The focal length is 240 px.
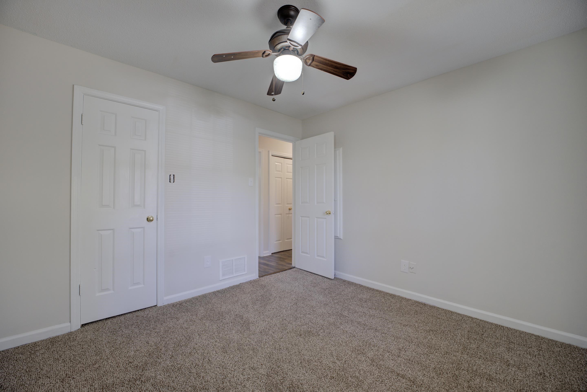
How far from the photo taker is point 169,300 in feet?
8.63

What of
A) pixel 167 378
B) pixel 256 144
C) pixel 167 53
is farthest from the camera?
pixel 256 144

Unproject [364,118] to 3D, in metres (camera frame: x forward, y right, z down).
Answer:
(3.24, 0.94, -1.02)

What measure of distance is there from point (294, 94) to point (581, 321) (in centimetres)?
333

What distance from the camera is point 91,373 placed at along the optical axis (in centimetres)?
157

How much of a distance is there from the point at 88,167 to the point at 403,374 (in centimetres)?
295

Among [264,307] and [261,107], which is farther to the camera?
[261,107]

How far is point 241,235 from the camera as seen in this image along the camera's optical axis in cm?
328

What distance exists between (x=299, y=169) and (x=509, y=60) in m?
2.62

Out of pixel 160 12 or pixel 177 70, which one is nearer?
pixel 160 12

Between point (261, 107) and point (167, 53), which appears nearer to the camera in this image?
point (167, 53)

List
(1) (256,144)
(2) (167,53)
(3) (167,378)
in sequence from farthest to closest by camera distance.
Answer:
(1) (256,144) → (2) (167,53) → (3) (167,378)

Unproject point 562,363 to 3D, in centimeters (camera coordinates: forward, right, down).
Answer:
(168, 185, 115)

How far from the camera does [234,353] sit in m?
1.78

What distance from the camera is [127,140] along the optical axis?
7.79 feet

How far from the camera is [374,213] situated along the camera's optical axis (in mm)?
3117

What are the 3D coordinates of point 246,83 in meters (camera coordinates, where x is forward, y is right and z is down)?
(2.75, -0.53, -1.27)

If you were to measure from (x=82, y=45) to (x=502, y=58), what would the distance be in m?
3.70

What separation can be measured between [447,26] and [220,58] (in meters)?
1.70

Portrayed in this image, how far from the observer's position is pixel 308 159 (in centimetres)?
375

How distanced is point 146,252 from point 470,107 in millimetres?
3531

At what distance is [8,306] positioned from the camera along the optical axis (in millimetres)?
1835

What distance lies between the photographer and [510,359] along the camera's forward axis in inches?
67.9
